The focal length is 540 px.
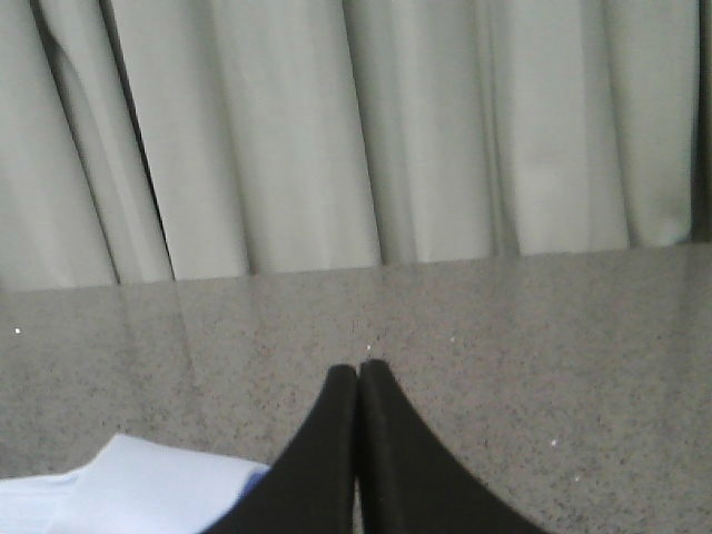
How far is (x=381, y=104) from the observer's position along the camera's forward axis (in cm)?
62.5

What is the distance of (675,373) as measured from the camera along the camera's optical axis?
1.289 feet

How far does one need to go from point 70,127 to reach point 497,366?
1.862 ft

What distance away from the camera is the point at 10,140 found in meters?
0.653

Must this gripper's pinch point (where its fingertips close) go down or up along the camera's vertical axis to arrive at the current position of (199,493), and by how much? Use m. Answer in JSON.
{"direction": "down", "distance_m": 0.082}

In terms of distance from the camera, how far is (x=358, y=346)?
47.8 centimetres

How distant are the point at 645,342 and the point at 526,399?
0.128m

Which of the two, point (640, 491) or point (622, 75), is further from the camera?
point (622, 75)

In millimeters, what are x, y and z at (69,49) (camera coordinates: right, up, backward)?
(-328, 232, -619)

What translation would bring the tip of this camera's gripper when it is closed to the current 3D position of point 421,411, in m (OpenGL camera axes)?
(0.042, -0.077, -0.264)

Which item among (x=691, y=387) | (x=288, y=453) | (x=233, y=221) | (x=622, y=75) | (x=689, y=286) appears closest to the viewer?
(x=288, y=453)

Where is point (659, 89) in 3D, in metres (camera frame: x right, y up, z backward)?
(0.325, 0.180, -0.597)

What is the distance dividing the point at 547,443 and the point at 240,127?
0.488 m

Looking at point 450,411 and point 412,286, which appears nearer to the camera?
point 450,411

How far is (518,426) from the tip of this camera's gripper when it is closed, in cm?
27.0

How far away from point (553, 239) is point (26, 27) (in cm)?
65.1

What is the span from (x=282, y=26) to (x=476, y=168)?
0.883 ft

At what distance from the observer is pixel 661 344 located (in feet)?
1.413

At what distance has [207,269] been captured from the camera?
2.248 feet

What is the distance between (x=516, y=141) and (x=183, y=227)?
0.410m

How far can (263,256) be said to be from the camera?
69.2cm

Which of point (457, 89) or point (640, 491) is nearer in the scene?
point (640, 491)

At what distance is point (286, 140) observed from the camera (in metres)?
0.644

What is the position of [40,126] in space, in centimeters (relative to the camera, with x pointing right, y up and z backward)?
(-37.3, 15.1, -64.1)

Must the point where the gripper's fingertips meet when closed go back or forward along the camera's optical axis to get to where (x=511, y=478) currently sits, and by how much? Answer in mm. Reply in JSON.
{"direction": "forward", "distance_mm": 195}

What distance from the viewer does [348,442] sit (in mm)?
83

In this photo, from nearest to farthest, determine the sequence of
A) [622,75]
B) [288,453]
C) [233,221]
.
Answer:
[288,453], [622,75], [233,221]
